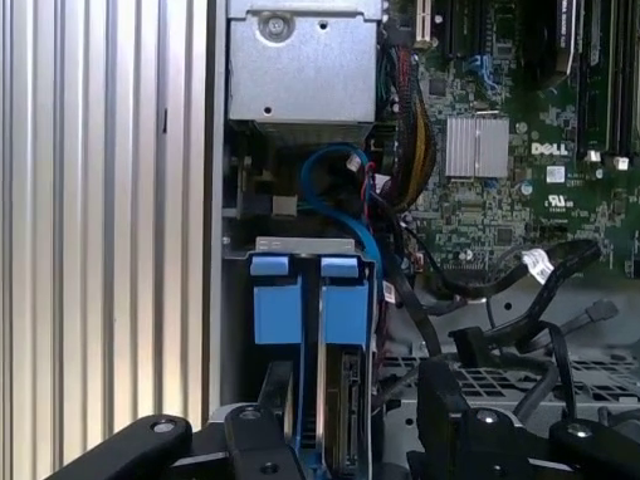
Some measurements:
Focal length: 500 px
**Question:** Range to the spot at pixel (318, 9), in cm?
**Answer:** Roughly 20.5 centimetres.

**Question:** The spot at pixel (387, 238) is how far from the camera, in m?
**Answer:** Roughly 0.281 metres.

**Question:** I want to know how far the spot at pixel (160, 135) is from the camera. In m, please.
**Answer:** Roughly 0.377 metres.

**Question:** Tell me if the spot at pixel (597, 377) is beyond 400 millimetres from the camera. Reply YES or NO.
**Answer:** NO.

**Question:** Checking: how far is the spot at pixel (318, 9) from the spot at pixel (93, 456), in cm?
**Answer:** Roughly 18.2 centimetres.

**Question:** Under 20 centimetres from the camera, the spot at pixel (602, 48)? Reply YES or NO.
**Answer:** NO.

